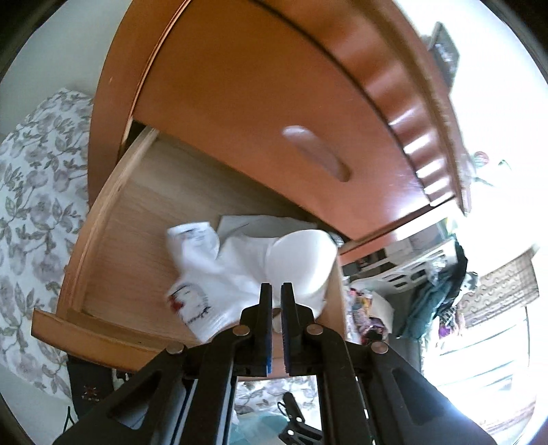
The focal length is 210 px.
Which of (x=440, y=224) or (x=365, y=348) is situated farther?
(x=440, y=224)

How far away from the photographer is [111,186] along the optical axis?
0.145 m

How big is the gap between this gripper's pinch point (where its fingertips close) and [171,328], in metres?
0.141

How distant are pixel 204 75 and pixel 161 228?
178 millimetres

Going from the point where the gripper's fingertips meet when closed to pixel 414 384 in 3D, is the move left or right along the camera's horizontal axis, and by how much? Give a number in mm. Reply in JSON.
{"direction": "right", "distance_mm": 46}

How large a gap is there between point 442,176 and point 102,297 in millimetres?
417

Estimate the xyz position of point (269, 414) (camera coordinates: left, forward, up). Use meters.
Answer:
(0.007, 0.320, -0.373)

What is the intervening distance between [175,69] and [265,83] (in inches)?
2.96

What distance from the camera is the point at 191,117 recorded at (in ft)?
0.514

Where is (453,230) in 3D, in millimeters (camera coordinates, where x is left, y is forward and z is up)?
(-685, 580, 18)

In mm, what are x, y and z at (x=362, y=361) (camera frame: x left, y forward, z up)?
(-33, 63, -47)

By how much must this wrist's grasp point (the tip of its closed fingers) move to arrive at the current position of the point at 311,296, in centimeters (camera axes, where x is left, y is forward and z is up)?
(-5.9, 17.7, -5.9)

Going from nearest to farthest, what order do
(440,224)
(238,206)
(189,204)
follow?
1. (189,204)
2. (238,206)
3. (440,224)

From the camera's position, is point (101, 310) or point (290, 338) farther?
point (101, 310)

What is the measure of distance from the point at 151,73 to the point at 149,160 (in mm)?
156

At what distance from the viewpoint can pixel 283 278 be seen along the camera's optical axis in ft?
0.852

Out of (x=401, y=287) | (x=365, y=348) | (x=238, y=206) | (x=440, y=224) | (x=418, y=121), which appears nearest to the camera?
(x=365, y=348)

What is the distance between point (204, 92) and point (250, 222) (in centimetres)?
21.0

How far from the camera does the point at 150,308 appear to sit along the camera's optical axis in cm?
18.5

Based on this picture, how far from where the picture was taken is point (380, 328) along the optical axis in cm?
75.8

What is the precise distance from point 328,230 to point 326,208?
7.6 cm

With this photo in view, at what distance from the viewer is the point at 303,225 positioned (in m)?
0.362

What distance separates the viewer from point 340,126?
166mm

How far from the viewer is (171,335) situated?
0.614ft

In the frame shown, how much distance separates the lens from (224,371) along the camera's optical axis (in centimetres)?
5.5

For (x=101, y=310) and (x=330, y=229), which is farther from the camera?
(x=330, y=229)

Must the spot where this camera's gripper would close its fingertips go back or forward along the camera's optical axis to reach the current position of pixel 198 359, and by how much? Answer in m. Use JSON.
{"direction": "back", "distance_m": 0.066}
